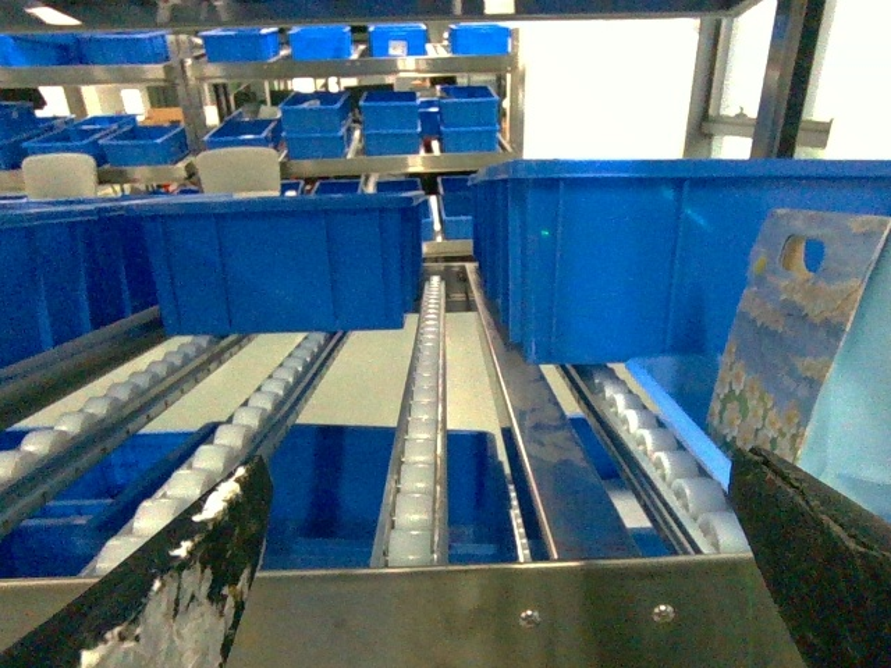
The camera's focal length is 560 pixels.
which way to nudge the arm for the rollers at (418,418), left or right
Tell me briefly.
=> From what I can see, left.
Say whether the bag at (794,334) is left of the gripper. (Y/N)
=> N
How far in front of the end effector tip, along its axis, is the rollers at (418,418)? [centimeters] Tell me briefly.
=> It's 28.1 cm.
From the fingertips, how far forward (along the gripper axis) is the bag at (794,334)? [centimeters] Tell me briefly.
=> Roughly 17.7 cm.
